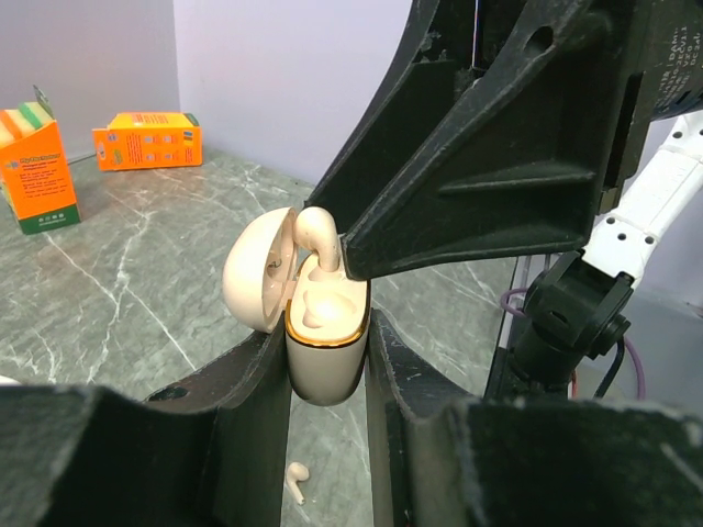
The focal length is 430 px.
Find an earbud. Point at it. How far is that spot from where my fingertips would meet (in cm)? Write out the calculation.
Where the fingertips would meet: pixel (333, 317), depth ≈ 14.9 cm
Earbud: pixel (315, 235), depth ≈ 13.8 cm
Ahead = object depth − fingertip depth = 13.8 − 14.9 = -1.1 cm
Right of the fingertips ≈ -0.5 cm
Down from the fingertips ≈ -2.7 cm
Straight-line distance = √(ahead² + right² + down²) = √((-1.1)² + (-0.5)² + (-2.7)²) = 3.0 cm
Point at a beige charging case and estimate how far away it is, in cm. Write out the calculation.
Pixel: (325, 304)
Opposite edges: (245, 229), (360, 371)
Apparent size = √((360 − 245)² + (371 − 229)²) = 183 px
Actual size ≈ 5.0 cm
Distance = focal length × actual size ÷ apparent size = 430 × 5.0 ÷ 183 = 11.7 cm
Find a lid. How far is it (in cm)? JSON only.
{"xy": [259, 266], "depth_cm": 10.7}
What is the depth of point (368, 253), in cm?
12.4
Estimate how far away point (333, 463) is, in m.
0.368
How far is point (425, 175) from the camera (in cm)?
11.9
